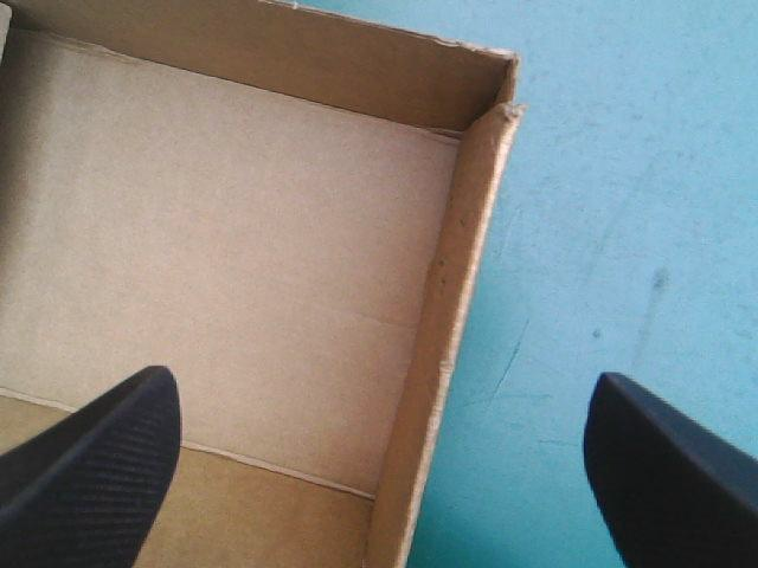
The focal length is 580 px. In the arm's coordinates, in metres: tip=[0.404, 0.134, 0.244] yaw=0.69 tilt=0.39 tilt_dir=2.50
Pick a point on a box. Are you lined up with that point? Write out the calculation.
Box: at (249, 186)
Going straight down, the gripper lands at: (409, 330)
Gap right in the picture ~ -0.077 m
Gap up in the picture ~ 0.066 m
Picture right, in the arm's axes = (cos(yaw), sin(yaw)) = (cos(0.69), sin(0.69)) = (0.771, 0.637)
Picture up, in the arm's axes = (-sin(yaw), cos(yaw)) = (-0.637, 0.771)
Move = gap right * picture right + gap up * picture up = -0.077 * (0.771, 0.637) + 0.066 * (-0.637, 0.771) = (-0.101, 0.002) m
Target = tip + move = (0.404, 0.134) + (-0.101, 0.002) = (0.303, 0.136) m
Length of the move = sqrt((-0.101)**2 + 0.002**2) = 0.101 m
Lined up (within 0.02 m)? 0.101 >= 0.02, so no
